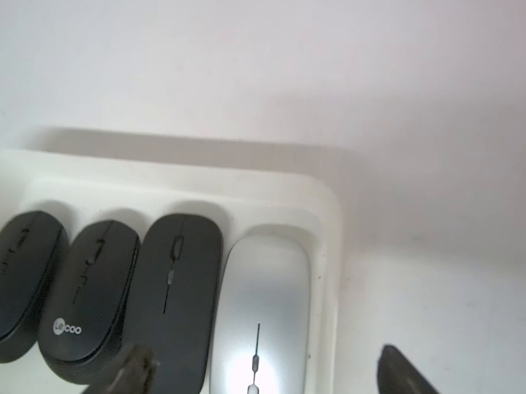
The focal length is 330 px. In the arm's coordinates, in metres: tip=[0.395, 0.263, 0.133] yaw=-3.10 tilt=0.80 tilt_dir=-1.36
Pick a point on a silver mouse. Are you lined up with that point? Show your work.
Silver mouse: pixel (260, 340)
Going straight down, the gripper lands at: (285, 327)
Gap right in the image ≈ -0.014 m
Gap up in the image ≈ -0.006 m
Image right, in the arm's axes = (cos(yaw), sin(yaw)) = (cos(-3.10), sin(-3.10)) = (-0.999, -0.042)
Image up, in the arm's axes = (-sin(yaw), cos(yaw)) = (0.042, -0.999)
Move = gap right * image right + gap up * image up = -0.014 * (-0.999, -0.042) + (-0.006) * (0.042, -0.999) = (0.014, 0.007) m
New position = tip + move = (0.395, 0.263) + (0.014, 0.007) = (0.409, 0.270) m
Length of the move = sqrt(0.014^2 + 0.007^2) = 0.016 m
Lined up (within 0.02 m)? 0.016 < 0.02, so yes
